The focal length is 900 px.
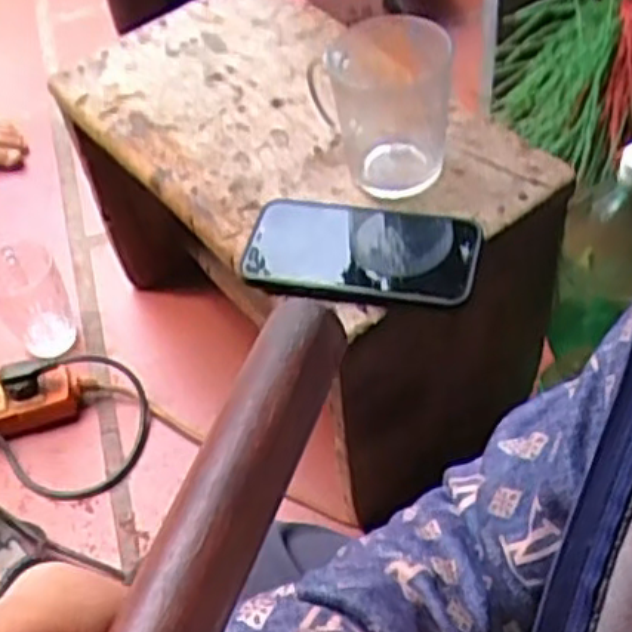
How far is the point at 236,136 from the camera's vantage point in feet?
2.359

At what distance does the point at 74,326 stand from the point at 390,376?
42.4cm

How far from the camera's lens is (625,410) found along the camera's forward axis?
269mm

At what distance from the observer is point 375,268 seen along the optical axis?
70.6 cm

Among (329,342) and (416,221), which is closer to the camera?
(329,342)

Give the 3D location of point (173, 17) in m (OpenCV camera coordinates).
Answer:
(-0.117, -0.245, 0.759)

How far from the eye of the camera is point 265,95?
0.750 meters

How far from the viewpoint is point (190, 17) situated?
2.540ft

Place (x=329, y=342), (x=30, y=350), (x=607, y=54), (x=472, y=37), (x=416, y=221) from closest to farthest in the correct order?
(x=329, y=342)
(x=416, y=221)
(x=607, y=54)
(x=30, y=350)
(x=472, y=37)

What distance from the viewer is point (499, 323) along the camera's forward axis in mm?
733

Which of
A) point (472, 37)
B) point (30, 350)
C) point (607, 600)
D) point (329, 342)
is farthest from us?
point (472, 37)

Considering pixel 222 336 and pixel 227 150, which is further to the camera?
pixel 222 336

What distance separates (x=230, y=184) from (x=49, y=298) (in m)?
0.310

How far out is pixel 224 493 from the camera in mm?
168

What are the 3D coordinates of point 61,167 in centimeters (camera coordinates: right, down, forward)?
(-30.0, -17.4, 108.3)

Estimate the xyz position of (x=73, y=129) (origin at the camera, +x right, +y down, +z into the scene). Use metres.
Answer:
(-0.207, -0.158, 0.784)

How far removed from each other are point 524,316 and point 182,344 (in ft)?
1.236

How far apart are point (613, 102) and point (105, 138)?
45.9 cm

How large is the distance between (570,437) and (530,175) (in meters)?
0.397

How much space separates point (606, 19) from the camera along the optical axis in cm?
84.8

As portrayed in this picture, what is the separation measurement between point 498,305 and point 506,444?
369mm

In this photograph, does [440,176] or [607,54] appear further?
[607,54]

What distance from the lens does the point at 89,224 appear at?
1.034m
